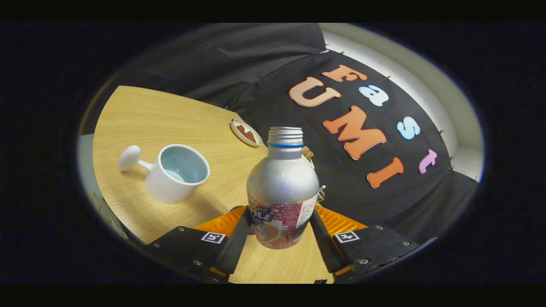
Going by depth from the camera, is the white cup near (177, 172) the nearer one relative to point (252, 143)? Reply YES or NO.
YES

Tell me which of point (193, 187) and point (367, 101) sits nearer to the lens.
point (193, 187)

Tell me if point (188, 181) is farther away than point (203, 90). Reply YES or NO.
NO

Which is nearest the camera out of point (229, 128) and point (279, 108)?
point (229, 128)

